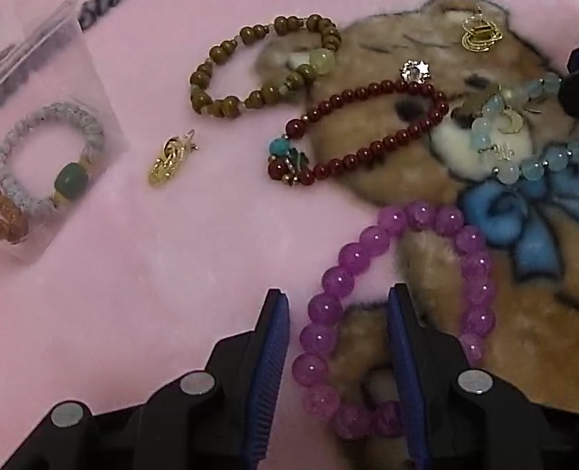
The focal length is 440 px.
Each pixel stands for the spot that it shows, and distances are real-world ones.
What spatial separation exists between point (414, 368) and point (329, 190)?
80 millimetres

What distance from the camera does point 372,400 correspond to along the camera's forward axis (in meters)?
0.108

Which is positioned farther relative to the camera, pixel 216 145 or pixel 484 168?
pixel 216 145

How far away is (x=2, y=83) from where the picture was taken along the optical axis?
21.2 cm

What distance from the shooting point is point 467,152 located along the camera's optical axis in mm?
147

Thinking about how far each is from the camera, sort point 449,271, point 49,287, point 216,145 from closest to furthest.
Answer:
point 449,271 < point 49,287 < point 216,145

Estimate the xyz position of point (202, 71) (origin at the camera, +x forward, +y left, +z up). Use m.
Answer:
(0.191, 0.042, 0.075)

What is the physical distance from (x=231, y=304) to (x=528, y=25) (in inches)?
7.56

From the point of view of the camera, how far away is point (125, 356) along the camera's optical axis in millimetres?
129

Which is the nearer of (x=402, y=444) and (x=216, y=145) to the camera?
(x=402, y=444)

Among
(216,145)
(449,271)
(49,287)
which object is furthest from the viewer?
(216,145)

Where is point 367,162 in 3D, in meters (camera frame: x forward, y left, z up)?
(0.154, -0.028, 0.026)

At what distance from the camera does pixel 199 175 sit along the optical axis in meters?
0.165

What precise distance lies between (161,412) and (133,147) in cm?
13.3

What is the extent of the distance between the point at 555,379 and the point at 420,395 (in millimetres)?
56

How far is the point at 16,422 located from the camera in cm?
12.1

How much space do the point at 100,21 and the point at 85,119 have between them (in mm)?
84

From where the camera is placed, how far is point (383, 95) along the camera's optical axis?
16.8 cm

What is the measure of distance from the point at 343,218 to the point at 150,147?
90mm

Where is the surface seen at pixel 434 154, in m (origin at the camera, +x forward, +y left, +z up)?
(0.151, -0.053, 0.029)

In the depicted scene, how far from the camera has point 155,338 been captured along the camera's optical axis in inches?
5.18

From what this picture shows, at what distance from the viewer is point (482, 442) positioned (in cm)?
6.4

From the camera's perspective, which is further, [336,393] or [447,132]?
[447,132]
